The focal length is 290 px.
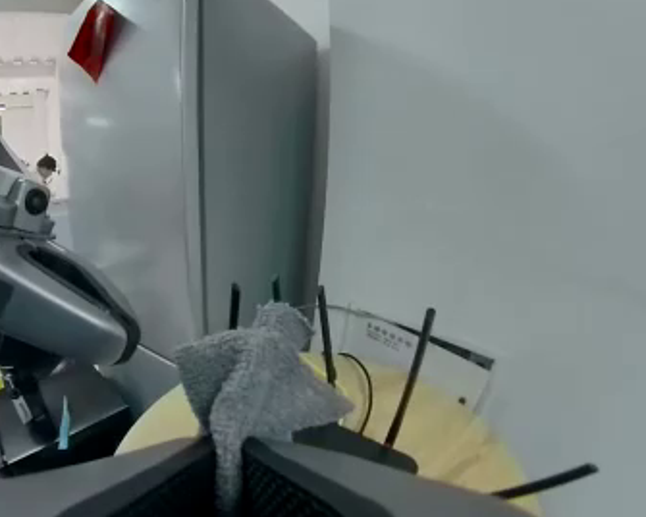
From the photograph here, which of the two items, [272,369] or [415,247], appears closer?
[272,369]

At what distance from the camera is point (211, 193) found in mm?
491

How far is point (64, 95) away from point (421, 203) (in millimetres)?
868

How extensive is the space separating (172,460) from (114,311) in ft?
0.28

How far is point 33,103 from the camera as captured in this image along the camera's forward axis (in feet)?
9.96

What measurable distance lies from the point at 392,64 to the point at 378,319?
503mm

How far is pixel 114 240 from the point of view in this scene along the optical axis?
1.762ft

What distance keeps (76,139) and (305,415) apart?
79.9 cm

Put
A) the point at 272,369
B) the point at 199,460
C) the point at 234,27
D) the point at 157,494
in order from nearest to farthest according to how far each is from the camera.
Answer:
the point at 157,494 < the point at 199,460 < the point at 272,369 < the point at 234,27

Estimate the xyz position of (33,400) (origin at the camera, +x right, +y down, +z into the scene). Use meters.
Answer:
(-0.680, 0.341, 0.419)

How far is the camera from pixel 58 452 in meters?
0.40

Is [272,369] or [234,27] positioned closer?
[272,369]

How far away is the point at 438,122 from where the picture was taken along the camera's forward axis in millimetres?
519

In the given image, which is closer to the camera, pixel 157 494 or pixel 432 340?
pixel 157 494

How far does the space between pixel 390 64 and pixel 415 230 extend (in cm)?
31.7

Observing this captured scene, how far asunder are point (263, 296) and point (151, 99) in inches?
20.19

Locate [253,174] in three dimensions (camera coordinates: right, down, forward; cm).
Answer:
(-14.1, -18.2, 60.9)

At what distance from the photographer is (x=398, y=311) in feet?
2.02

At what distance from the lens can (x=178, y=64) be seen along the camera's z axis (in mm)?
384

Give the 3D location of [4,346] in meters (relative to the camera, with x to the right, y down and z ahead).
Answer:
(-0.182, 0.048, 0.098)

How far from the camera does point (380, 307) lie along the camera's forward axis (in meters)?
0.64

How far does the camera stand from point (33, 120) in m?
3.10

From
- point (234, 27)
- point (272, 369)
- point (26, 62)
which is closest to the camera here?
point (272, 369)
